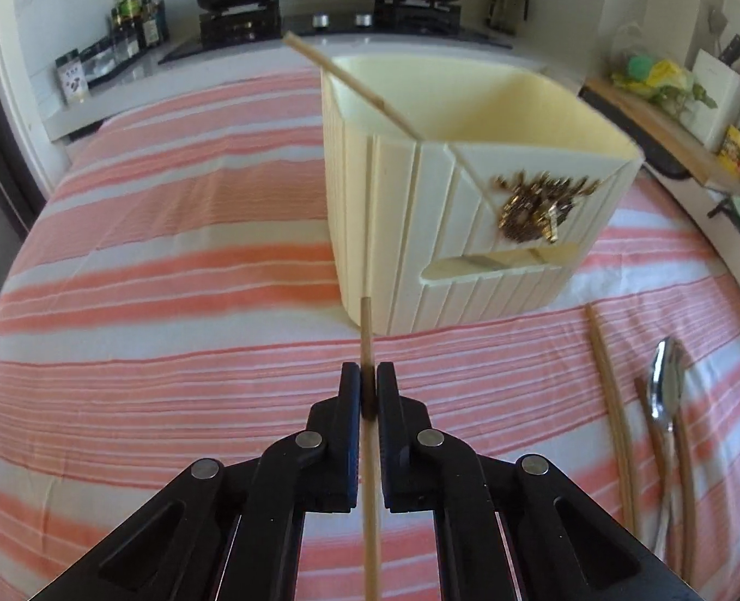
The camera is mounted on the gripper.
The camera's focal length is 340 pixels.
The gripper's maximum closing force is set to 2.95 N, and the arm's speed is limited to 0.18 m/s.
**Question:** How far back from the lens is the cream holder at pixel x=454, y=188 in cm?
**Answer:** 11.3 cm.

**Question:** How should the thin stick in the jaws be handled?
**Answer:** Grip it gently to avoid snapping it

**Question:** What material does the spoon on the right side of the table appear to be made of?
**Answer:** Shiny metal

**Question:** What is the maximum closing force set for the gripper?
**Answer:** The maximum closing force is set to 2.95 N.

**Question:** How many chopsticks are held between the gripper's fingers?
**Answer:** One chopstick

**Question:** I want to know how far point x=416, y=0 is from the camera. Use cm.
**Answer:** 54.4 cm or so.

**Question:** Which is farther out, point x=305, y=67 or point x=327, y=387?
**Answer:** I think point x=305, y=67.

